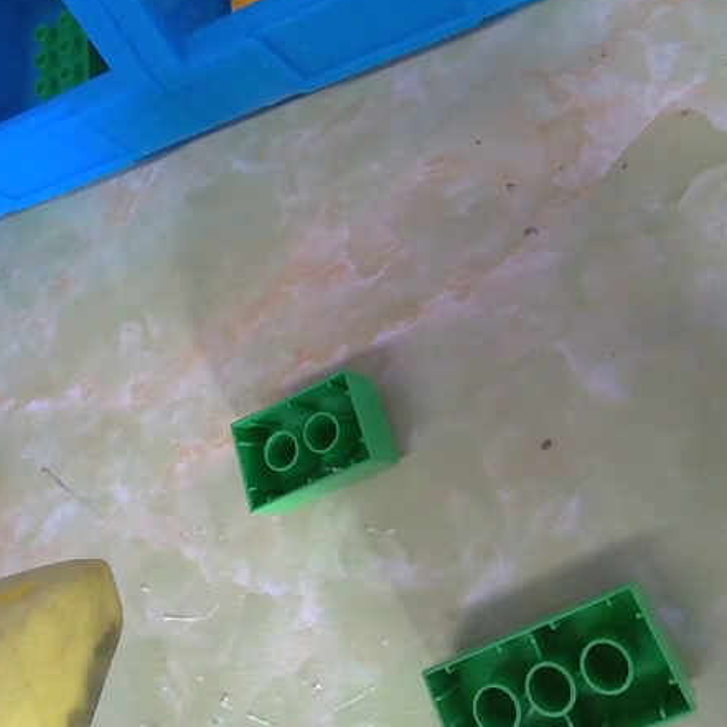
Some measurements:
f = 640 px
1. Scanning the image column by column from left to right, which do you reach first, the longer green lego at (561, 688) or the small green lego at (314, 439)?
the small green lego
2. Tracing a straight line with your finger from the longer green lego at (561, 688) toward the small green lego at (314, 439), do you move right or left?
left
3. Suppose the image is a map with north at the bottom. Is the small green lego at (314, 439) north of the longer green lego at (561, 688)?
no
